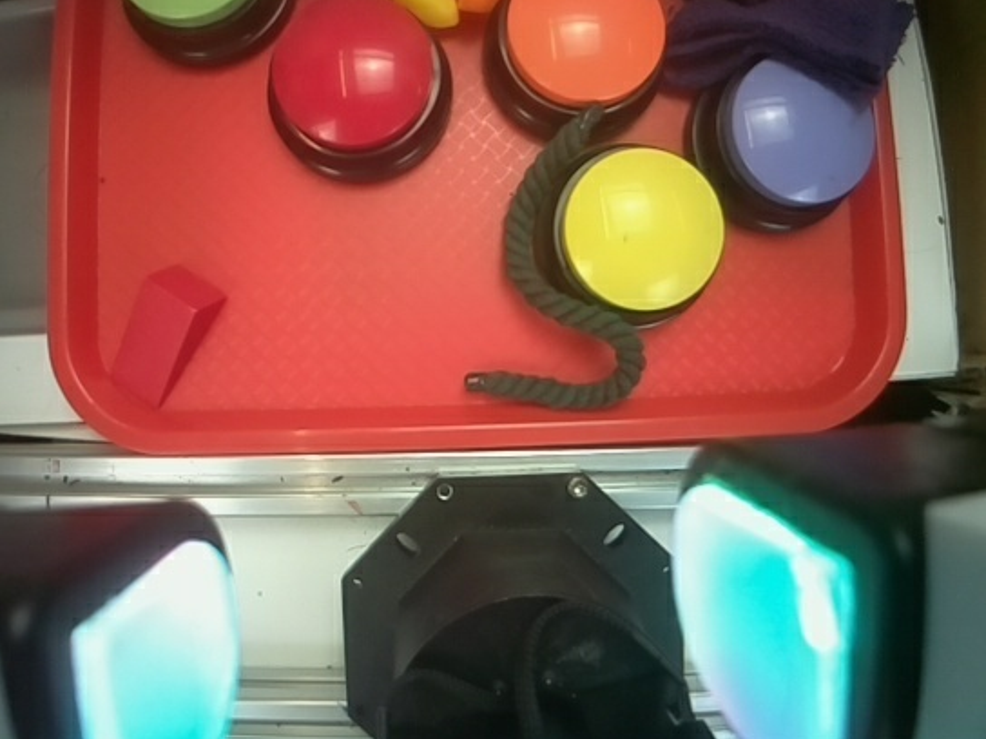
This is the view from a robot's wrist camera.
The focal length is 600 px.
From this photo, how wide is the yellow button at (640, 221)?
about 71 mm

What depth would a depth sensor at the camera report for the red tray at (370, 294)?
about 289 mm

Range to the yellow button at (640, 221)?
about 257 mm

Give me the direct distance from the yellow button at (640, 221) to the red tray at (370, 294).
about 129 mm

